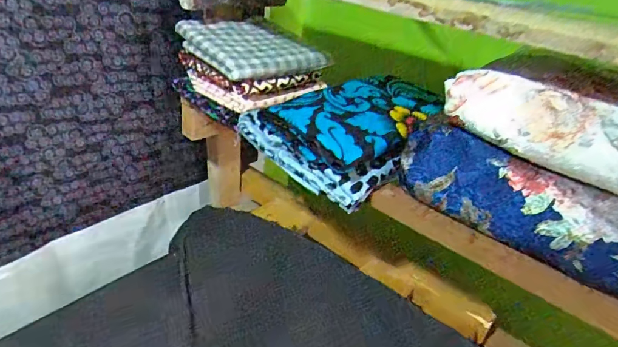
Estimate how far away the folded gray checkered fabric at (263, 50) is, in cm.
64.9
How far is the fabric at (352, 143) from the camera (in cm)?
58.1
